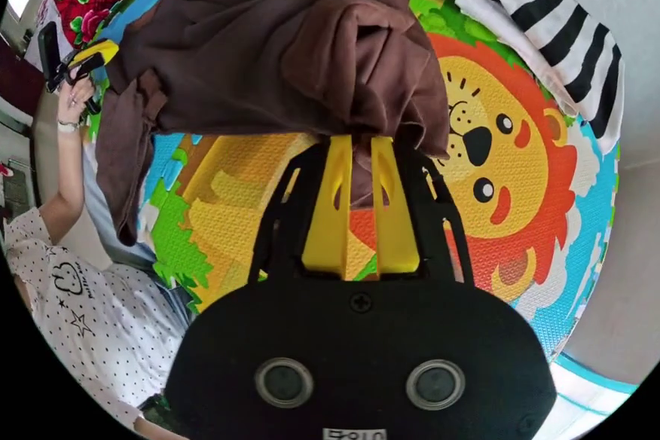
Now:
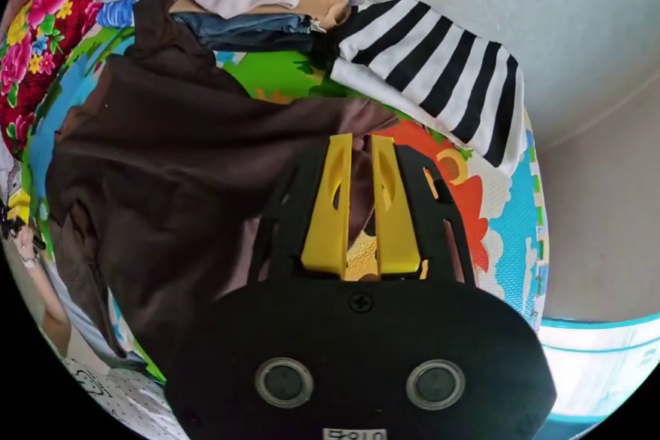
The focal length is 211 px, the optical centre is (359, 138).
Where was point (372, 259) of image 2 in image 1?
[470, 190]
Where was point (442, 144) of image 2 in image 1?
[548, 101]
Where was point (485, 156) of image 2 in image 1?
[591, 122]
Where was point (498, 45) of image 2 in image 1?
[606, 29]
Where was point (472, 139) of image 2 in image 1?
[583, 101]
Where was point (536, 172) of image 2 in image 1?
[617, 172]
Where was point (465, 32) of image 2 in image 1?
[578, 5]
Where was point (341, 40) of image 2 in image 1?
out of view
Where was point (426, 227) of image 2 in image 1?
on the gripper
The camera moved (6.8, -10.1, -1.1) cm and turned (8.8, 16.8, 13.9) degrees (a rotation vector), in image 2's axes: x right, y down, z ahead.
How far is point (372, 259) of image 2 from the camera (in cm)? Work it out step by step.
Same point in image 1: (470, 190)
Lens distortion: too large to triangulate
Depth by eye ≈ 29.0 cm
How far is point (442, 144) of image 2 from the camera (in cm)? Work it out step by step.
Same point in image 1: (548, 101)
Lens distortion: too large to triangulate
Depth by eye ≈ 42.5 cm
